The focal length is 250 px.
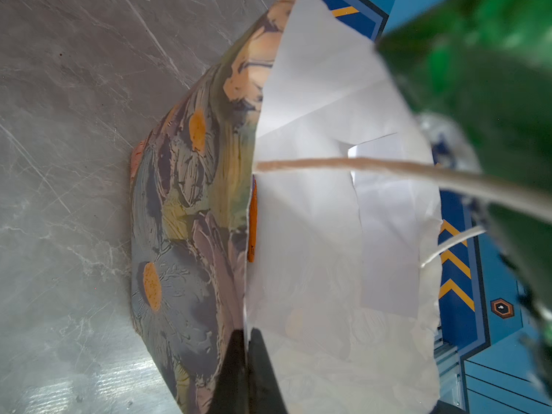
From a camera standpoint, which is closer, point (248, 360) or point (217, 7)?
point (248, 360)

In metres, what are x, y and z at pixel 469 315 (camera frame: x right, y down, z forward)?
(0.550, 0.289, 0.785)

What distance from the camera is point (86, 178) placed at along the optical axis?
267 mm

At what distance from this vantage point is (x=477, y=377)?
2.534ft

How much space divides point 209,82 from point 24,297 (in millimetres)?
294

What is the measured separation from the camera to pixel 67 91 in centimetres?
26.2

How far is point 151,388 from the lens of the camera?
0.291 m

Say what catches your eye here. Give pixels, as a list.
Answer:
- cord handle [360, 165]

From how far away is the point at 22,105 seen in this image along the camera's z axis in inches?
9.29

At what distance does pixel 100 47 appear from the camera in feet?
0.941

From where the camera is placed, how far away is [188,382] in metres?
0.134

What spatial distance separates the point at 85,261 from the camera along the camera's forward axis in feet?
0.856

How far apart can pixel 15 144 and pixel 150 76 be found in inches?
6.85

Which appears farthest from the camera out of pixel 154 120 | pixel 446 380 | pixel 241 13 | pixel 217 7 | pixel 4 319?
pixel 446 380

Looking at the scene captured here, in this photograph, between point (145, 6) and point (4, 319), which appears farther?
point (145, 6)

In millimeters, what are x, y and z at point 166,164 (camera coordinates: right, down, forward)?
(-71, -26, 152)

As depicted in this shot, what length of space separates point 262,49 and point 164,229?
122 mm
